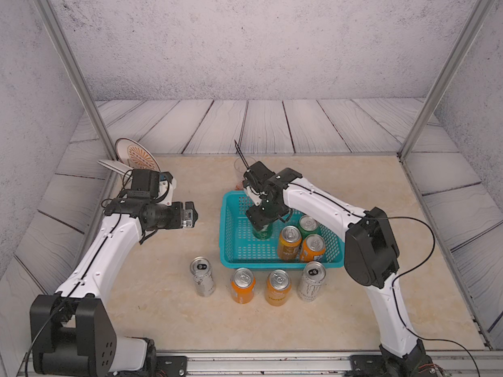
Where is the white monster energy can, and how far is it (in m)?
(312, 279), 0.765 m
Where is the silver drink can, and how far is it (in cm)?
(200, 267), 77.9 cm
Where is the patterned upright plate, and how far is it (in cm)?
(129, 152), 105.9 cm
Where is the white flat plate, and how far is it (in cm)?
(114, 167), 92.0 cm
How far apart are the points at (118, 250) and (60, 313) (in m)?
0.117
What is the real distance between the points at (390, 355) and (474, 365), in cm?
24.9
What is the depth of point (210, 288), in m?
0.836
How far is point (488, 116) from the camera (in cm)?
84.9
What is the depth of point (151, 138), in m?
1.208
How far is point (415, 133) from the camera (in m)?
1.160
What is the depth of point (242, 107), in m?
1.098
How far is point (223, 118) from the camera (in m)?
1.127
